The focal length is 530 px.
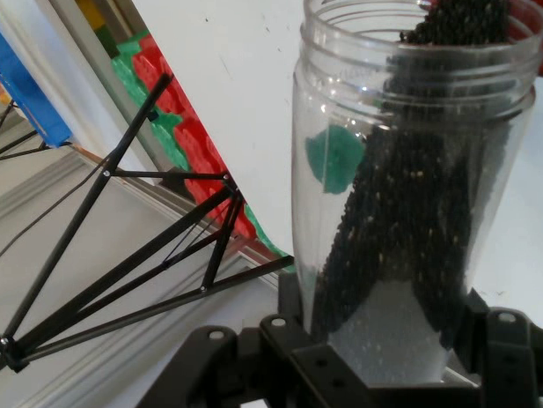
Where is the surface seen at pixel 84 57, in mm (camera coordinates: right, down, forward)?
(-397, -310, 1137)

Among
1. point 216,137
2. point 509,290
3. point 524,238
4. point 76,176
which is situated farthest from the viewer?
point 76,176

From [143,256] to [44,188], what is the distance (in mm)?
1769

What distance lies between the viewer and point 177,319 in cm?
112.7

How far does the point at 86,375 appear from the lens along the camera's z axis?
3.440 ft

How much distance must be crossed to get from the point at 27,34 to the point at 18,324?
0.894 m

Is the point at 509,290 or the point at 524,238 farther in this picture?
the point at 509,290

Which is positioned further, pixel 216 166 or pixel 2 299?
pixel 2 299

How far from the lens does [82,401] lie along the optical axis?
41.17 inches

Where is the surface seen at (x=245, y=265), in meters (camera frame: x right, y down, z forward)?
(-0.056, 0.132, 1.135)

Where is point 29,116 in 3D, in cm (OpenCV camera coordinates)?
(-89.6, -32.3, 199.0)

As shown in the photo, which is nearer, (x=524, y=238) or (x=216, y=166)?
(x=524, y=238)

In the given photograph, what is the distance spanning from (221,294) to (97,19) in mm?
1854

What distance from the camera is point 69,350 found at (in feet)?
3.663

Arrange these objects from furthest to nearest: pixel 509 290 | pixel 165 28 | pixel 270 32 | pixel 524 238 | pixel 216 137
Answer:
pixel 216 137 > pixel 165 28 > pixel 270 32 > pixel 509 290 > pixel 524 238

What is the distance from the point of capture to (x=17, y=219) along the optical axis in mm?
2201

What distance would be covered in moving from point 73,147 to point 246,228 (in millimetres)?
1762

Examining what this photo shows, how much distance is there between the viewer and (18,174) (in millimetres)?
2563

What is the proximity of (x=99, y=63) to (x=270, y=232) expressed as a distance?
24.40 inches

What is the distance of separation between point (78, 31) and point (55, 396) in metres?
0.732

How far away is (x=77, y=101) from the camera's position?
144.4 centimetres

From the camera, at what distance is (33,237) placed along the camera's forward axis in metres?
1.958

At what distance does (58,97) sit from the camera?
5.510 feet
